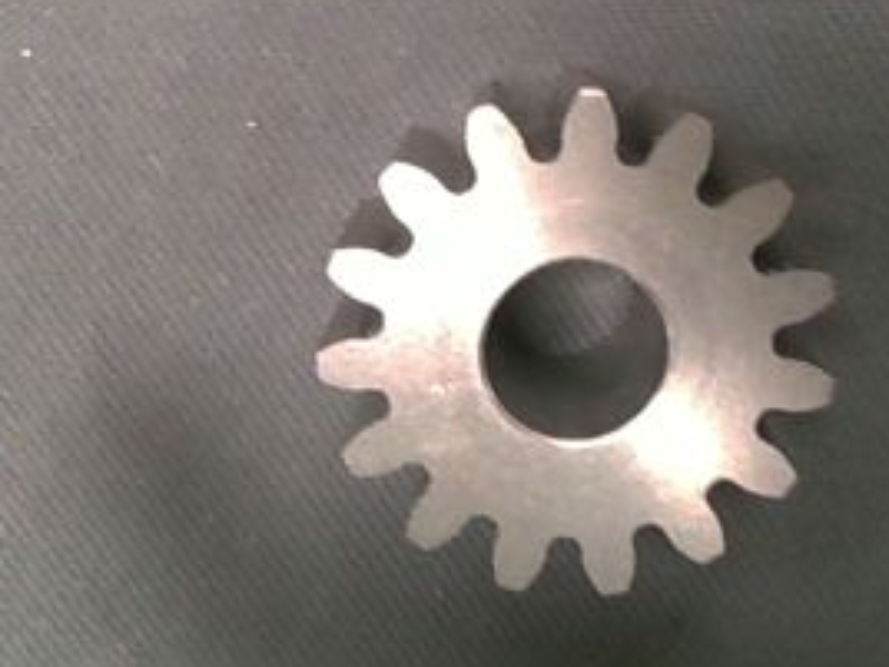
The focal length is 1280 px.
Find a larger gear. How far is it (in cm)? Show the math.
Position in the image: (529, 214)
Opposite edges: (575, 94), (575, 542)
Span in the image = 542 - 94 = 448 px
Physical span ≈ 4.0 cm
Distance from the camera = focal length · physical span / span in the image = 1280 · 4.0 / 448 = 11.4 cm
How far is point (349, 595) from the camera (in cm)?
13.7
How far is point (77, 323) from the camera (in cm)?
13.5
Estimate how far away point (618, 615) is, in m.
0.136
